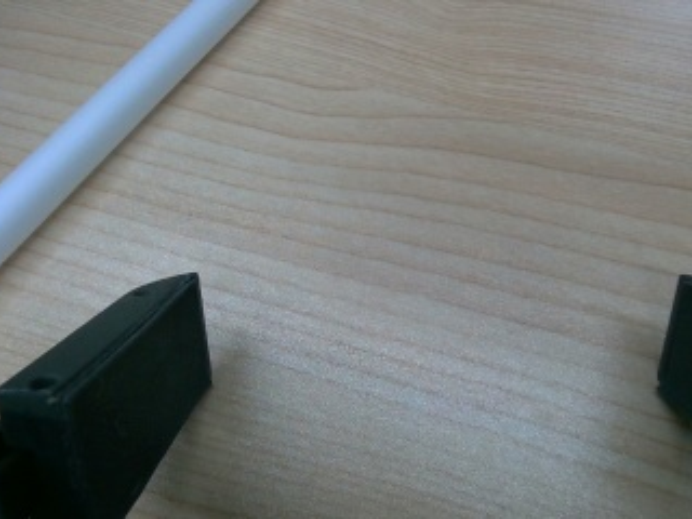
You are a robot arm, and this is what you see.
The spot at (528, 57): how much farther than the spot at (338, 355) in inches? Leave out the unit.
1.3
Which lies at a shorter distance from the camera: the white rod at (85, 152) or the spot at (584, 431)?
spot at (584, 431)
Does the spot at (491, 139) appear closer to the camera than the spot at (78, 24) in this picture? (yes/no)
Yes
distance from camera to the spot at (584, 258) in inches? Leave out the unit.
4.2
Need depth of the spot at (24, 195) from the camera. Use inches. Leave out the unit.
4.7
